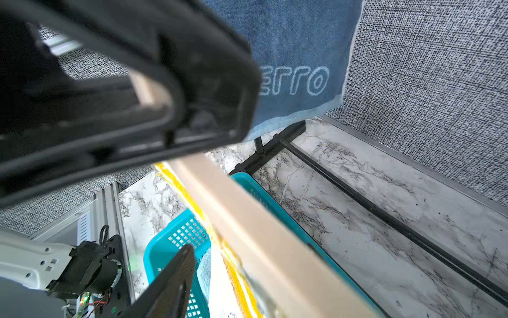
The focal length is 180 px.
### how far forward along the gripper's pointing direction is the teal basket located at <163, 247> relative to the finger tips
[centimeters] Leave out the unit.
18.9

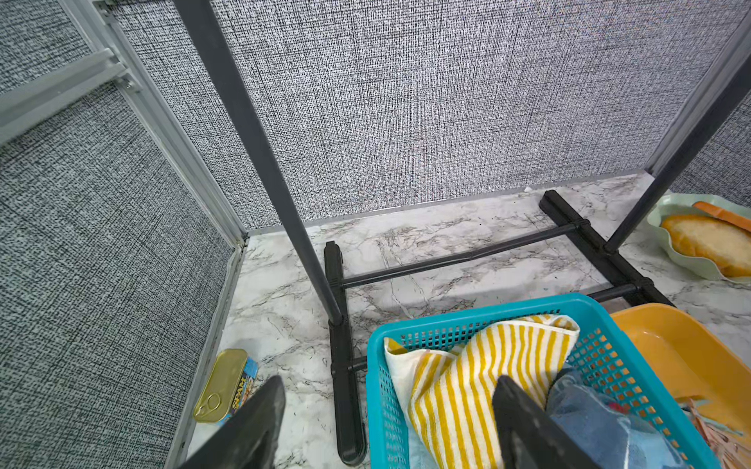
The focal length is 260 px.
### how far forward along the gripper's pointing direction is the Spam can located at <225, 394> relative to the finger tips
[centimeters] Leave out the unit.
18.3

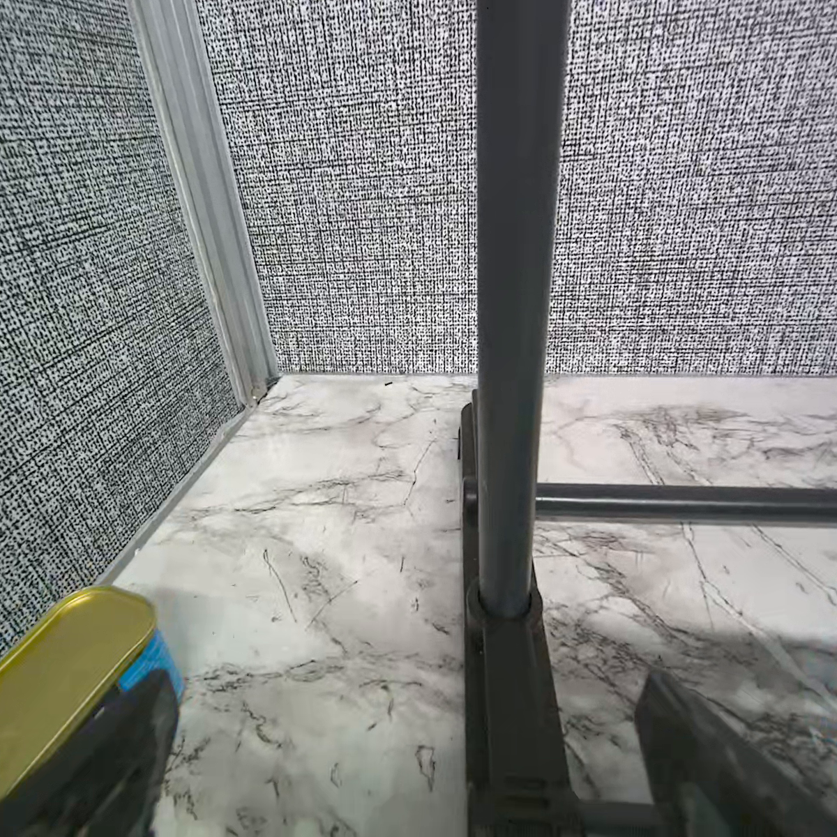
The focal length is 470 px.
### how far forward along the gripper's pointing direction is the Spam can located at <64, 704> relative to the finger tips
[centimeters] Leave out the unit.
4.3

